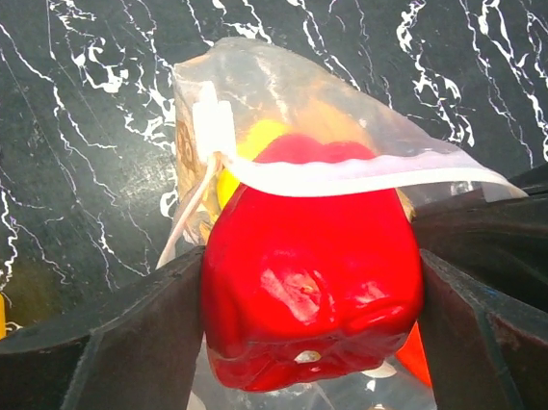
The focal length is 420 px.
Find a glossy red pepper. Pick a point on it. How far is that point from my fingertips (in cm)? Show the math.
Where the fingertips would meet: at (310, 258), depth ≈ 14.9 cm
Glossy red pepper: at (311, 298), depth ≈ 11.0 cm
Ahead = object depth - fingertip depth = 11.0 - 14.9 = -3.9 cm
Right of the fingertips ≈ 0.1 cm
Down from the fingertips ≈ 0.6 cm
Total distance = √(ahead² + right² + down²) = √((-3.9)² + 0.1² + 0.6²) = 3.9 cm
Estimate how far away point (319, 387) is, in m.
0.389
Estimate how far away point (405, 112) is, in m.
0.429
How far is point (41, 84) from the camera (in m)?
0.323
